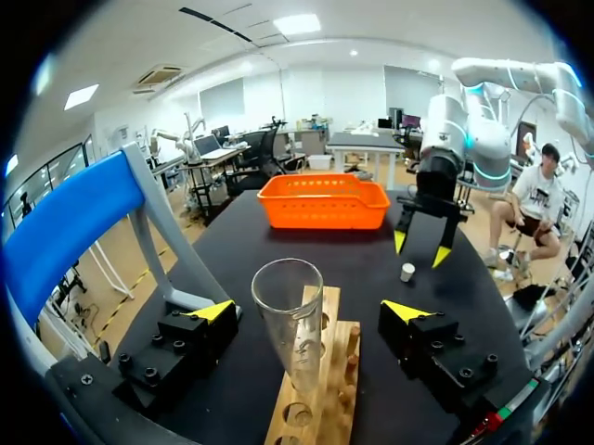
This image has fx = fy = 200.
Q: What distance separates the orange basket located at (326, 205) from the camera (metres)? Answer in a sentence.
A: I'd estimate 0.41 m.
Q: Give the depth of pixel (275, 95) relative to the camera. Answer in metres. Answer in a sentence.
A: That's 4.28 m.
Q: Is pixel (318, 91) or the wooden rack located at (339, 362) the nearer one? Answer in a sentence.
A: The wooden rack located at (339, 362) is the nearer one.
